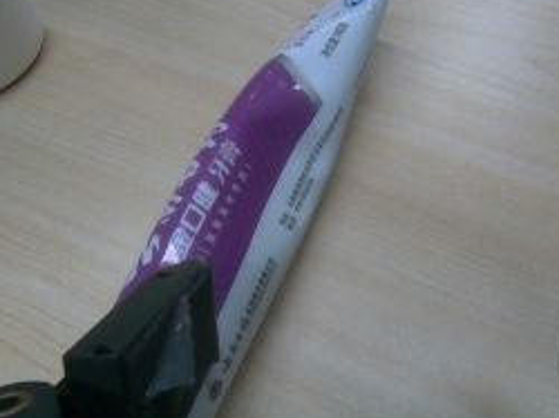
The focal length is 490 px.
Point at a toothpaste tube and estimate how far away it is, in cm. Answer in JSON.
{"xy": [244, 200], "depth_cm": 12.8}
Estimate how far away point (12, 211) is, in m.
0.16
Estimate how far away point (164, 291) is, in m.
0.08
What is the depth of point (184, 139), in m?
0.17
